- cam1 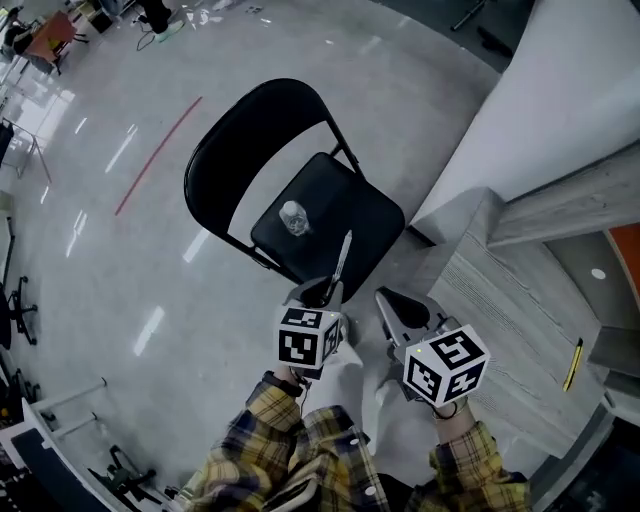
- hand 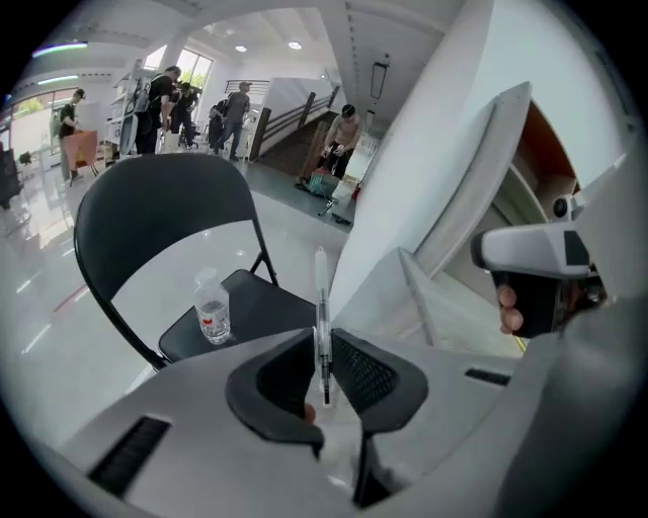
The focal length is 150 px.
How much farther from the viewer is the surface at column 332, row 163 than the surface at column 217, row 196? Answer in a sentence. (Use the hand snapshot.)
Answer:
With the surface at column 217, row 196 set to zero depth, the surface at column 332, row 163 sits at 1956 millimetres.
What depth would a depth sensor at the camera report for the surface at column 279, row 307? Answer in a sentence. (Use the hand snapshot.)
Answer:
The z-distance from the camera to the surface at column 279, row 307 is 475 millimetres.
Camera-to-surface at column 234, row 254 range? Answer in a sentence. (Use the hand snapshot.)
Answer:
Seen from the camera, the surface at column 234, row 254 lies at a depth of 1180 millimetres.
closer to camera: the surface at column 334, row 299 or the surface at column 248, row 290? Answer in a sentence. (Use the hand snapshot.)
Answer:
Between the surface at column 334, row 299 and the surface at column 248, row 290, the lens is nearest to the surface at column 248, row 290.
